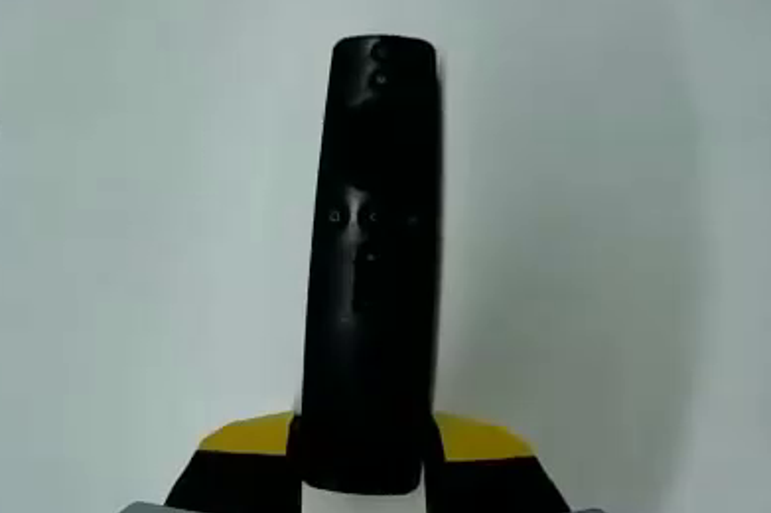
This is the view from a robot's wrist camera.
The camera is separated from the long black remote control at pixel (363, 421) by 11.4 cm.
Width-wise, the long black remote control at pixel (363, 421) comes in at 4.0 cm.
